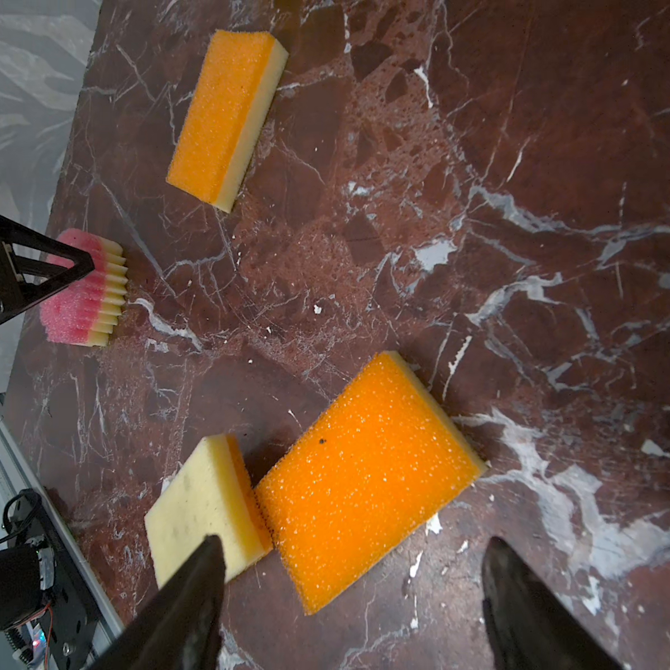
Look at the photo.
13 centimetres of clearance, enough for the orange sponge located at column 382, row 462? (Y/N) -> Y
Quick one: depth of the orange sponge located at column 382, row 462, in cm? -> 18 centimetres
